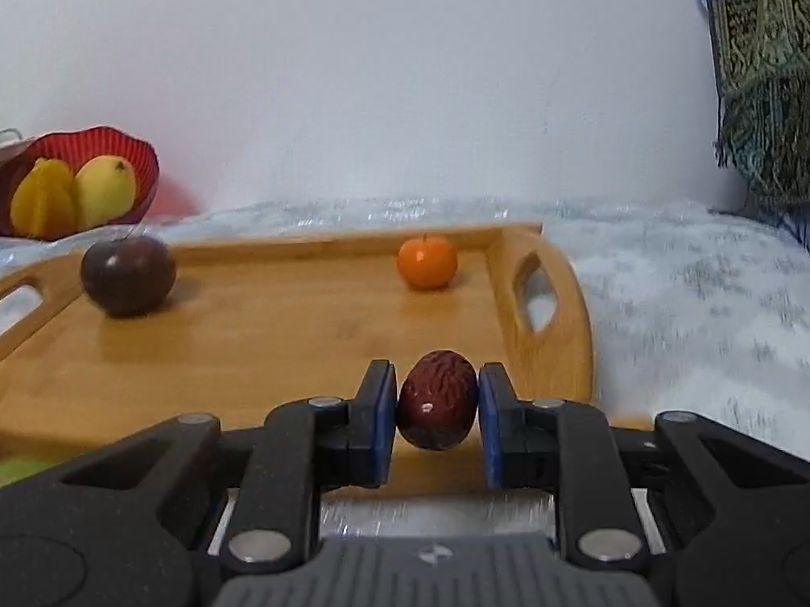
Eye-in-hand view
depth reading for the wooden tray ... 13.0 inches
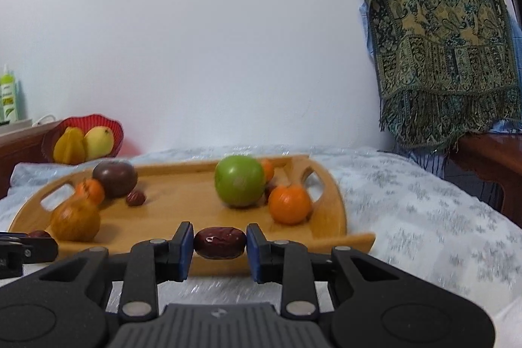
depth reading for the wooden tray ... 14.8 inches
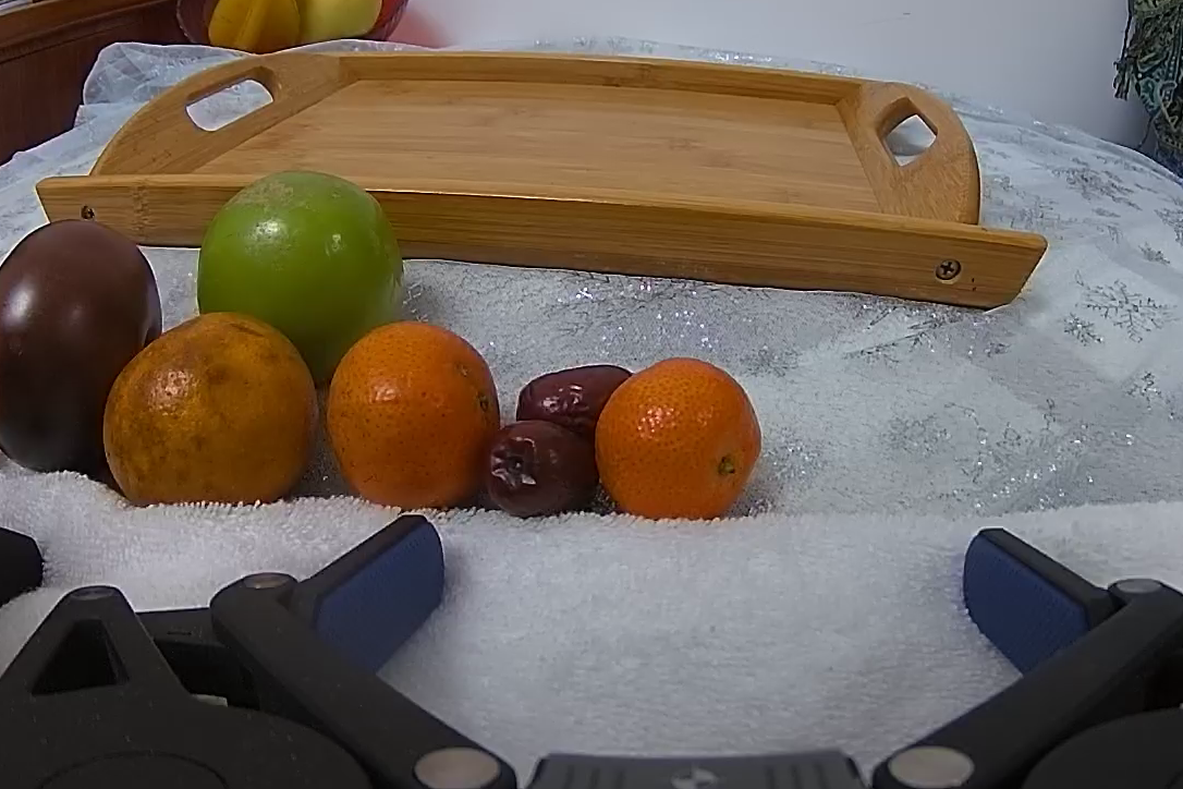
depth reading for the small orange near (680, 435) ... 6.3 inches
